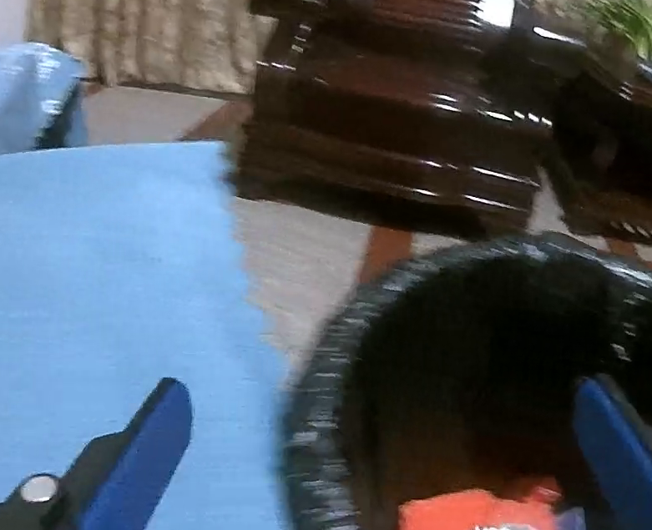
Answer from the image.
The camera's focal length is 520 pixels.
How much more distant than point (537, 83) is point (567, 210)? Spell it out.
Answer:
Thirty-five centimetres
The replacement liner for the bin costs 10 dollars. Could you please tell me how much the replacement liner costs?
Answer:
The replacement liner costs 10 dollars.
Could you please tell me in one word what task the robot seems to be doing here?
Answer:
Cleanup
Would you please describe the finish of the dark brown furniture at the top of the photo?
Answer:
Glossy, polished and ridged
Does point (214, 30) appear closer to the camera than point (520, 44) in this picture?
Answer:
No
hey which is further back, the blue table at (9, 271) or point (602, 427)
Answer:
The blue table at (9, 271)
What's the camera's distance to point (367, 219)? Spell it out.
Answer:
One hundred thirty-six centimetres
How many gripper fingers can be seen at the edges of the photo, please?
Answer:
There are two gripper fingers in view.
